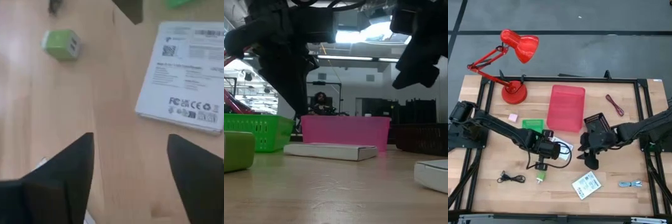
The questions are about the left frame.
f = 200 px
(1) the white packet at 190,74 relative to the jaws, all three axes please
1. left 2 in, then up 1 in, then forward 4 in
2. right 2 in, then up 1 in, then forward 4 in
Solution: 2
